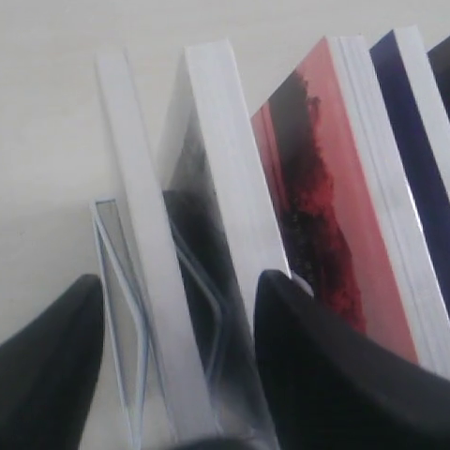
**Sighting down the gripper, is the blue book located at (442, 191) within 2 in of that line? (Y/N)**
N

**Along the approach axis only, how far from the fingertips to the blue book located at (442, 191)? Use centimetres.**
Approx. 6.9 cm.

